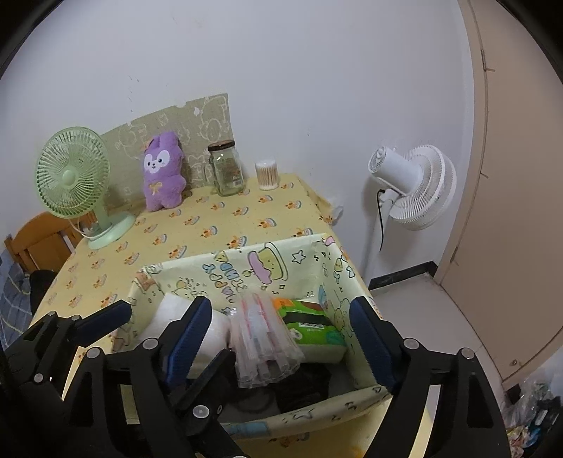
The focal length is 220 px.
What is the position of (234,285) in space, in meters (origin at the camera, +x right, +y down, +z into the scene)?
(-0.045, 0.043, 0.213)

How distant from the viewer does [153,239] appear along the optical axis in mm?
425

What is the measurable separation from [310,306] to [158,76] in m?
0.70

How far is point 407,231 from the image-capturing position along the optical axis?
927mm

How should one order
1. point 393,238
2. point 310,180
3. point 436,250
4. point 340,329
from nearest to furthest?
point 340,329
point 310,180
point 393,238
point 436,250

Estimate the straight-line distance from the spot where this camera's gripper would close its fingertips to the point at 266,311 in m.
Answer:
0.05

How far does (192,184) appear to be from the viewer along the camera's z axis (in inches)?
25.33

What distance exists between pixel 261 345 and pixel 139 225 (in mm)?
522

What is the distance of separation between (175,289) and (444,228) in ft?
4.18

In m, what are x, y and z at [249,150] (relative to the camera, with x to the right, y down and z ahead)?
(-0.092, -0.281, 0.618)

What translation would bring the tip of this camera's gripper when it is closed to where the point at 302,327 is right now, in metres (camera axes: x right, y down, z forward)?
(0.017, 0.032, 0.038)

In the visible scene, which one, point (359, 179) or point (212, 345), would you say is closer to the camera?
point (212, 345)

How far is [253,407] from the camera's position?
157mm

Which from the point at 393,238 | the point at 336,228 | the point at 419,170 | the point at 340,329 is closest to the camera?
the point at 340,329

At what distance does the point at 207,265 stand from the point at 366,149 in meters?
0.69

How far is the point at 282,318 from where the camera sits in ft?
0.57

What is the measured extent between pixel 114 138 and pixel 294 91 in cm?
59.1

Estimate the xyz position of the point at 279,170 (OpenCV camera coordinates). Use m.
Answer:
(0.001, -0.231, 0.670)

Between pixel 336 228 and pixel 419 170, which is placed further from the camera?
pixel 336 228

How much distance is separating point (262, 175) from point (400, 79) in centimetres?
61.5

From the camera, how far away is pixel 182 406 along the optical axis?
0.06 m

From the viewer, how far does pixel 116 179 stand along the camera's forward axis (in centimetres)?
56.6

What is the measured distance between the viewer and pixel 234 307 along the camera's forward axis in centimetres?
22.7

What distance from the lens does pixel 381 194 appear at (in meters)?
0.61

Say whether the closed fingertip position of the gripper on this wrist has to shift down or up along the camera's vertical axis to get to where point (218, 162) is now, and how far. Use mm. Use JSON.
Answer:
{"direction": "up", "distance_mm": 239}

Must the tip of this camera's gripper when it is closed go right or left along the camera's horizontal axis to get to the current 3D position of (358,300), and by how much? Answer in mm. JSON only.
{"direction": "right", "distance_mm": 40}

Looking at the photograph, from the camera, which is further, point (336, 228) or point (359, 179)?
point (336, 228)
